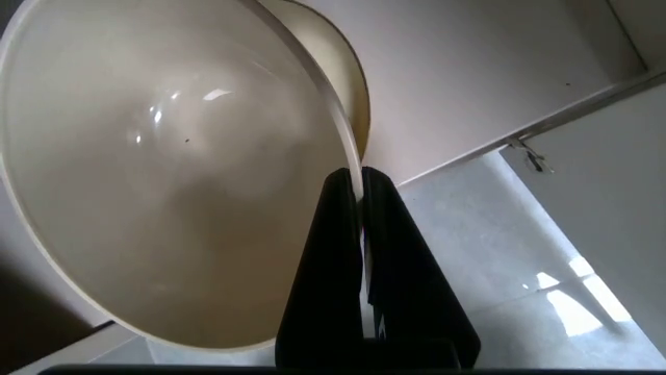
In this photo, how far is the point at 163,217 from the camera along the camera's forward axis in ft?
0.606

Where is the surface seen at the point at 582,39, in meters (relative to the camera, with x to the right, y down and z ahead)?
(0.139, -0.083, 0.190)

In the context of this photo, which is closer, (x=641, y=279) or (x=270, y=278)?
(x=270, y=278)

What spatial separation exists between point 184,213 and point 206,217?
12 mm

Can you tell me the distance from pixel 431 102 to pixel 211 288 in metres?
0.169

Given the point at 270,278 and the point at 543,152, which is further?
the point at 543,152

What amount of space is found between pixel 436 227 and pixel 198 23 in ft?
1.778

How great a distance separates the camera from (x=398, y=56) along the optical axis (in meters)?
0.226

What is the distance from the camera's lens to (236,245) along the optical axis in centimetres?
18.5

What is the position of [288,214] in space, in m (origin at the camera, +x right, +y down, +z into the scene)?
(-0.023, 0.013, 0.179)

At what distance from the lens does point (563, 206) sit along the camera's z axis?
1.172 ft

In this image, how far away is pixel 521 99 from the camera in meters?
0.202

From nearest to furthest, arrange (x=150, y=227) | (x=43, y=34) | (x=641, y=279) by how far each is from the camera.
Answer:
(x=43, y=34)
(x=150, y=227)
(x=641, y=279)

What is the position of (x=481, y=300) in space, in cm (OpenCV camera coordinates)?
(25.7, 19.4, 59.2)

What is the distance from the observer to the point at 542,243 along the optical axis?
563 mm

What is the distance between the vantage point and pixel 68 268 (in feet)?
0.515

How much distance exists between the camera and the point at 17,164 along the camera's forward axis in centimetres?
15.2

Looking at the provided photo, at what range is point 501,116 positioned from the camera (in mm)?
205

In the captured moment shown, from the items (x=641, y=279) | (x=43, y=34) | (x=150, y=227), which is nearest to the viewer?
(x=43, y=34)

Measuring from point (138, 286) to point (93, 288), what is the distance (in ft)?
0.061

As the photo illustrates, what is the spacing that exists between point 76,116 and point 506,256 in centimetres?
60.7

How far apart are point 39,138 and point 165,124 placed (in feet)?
0.176
